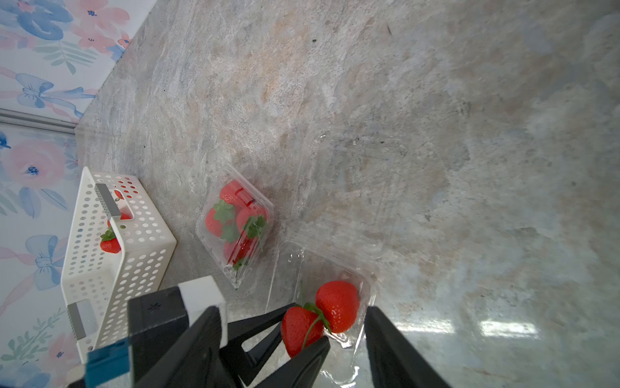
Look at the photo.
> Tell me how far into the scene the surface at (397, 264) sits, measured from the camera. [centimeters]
Maybe 19.7 cm.
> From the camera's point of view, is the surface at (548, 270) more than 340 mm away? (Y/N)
N
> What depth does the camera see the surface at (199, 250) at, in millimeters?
Estimated at 350 mm.
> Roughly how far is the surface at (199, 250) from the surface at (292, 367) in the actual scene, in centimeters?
Roughly 24.6 cm in a straight line.
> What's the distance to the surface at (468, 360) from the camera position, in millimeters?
170 mm from the camera.
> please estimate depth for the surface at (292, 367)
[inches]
Somewhere near 6.3 in.
